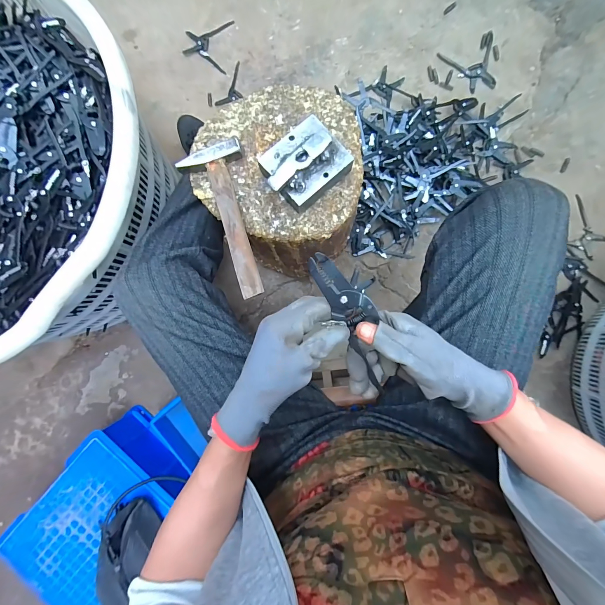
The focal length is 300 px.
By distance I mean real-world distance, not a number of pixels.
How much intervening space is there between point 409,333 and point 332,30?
2.857 feet

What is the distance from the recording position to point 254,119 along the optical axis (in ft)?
1.387

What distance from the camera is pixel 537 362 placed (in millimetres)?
681

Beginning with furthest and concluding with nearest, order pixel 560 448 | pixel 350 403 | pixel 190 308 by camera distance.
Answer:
pixel 350 403 → pixel 190 308 → pixel 560 448

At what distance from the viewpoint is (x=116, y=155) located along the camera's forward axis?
0.403m

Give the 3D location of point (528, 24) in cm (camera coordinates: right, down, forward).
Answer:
(54.3, -66.9, 72.3)

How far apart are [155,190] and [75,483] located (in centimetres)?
61.3

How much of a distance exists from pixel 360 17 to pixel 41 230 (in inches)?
34.10

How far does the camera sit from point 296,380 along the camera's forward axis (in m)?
0.271

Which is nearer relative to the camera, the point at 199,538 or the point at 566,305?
the point at 199,538

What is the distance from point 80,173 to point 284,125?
1.025 ft

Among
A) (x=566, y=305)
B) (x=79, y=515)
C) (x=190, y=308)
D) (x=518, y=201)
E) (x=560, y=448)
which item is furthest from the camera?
(x=566, y=305)

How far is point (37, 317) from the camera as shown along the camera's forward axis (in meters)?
0.390

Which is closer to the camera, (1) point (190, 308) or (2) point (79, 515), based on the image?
(1) point (190, 308)

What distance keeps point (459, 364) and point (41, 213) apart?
1.922ft

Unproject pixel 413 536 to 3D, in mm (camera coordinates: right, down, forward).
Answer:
(77, 163, 209)

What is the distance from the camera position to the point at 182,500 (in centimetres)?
28.4

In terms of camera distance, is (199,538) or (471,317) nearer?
(199,538)

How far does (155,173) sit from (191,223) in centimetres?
13.6

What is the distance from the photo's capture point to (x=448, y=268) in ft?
1.161

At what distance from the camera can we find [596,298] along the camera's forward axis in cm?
68.4

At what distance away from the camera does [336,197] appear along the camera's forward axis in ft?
1.348

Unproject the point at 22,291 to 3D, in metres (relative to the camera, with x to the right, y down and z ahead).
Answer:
(-0.416, -0.017, 0.446)
